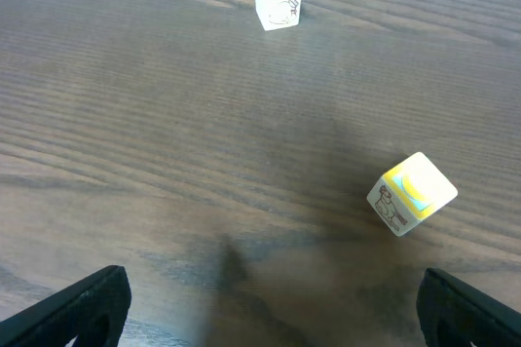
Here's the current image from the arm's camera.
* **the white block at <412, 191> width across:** 40 mm
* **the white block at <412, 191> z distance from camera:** 163 mm
